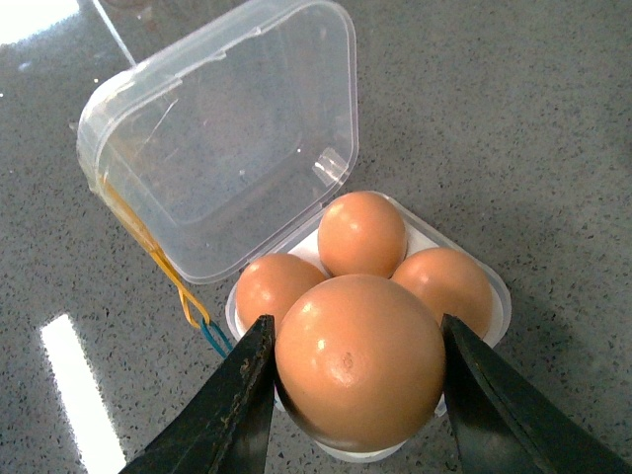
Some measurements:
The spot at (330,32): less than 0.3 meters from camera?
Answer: Yes
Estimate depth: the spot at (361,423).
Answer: 0.079 meters
